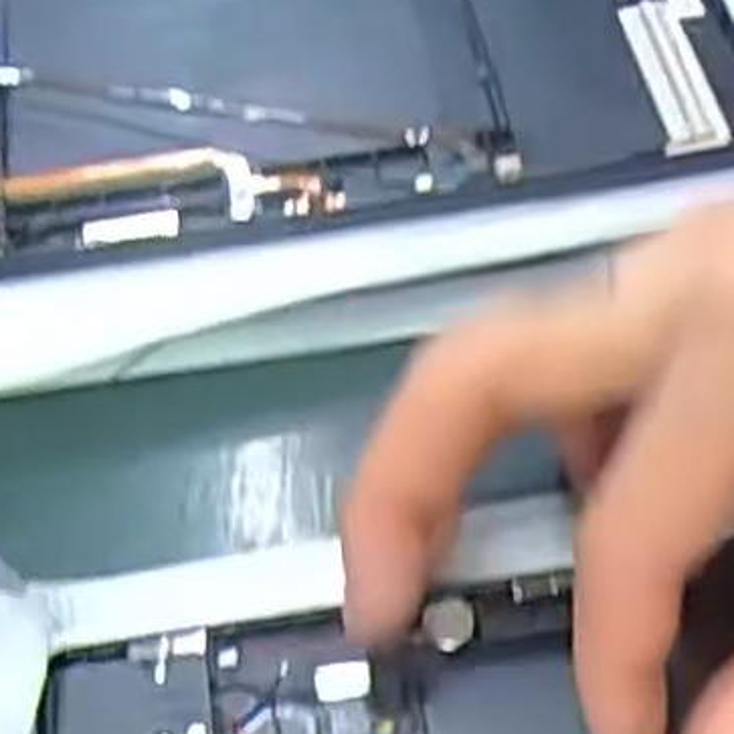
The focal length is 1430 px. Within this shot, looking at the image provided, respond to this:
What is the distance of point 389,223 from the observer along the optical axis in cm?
30.5

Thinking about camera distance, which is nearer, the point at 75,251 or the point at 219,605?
the point at 219,605

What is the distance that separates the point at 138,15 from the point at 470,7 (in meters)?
0.080

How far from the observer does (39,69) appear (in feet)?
1.125

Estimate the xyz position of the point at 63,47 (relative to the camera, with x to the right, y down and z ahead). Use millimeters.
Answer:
(-72, -75, 345)

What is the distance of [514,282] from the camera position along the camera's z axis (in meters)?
0.301

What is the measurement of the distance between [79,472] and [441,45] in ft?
0.437

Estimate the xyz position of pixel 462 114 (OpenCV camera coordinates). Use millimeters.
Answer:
(21, -57, 325)

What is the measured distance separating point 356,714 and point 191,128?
0.458 feet

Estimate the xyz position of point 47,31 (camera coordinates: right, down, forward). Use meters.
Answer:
(-0.076, -0.080, 0.350)

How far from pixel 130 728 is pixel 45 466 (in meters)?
0.066

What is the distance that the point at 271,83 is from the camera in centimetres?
33.2

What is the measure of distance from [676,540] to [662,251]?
0.048 m

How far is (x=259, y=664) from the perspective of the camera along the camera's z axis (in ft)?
0.846

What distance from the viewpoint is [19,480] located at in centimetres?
29.1

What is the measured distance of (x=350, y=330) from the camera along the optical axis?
302 millimetres

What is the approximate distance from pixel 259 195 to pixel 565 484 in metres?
0.090

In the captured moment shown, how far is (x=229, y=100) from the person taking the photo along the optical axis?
1.087 ft

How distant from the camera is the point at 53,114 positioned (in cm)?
33.1
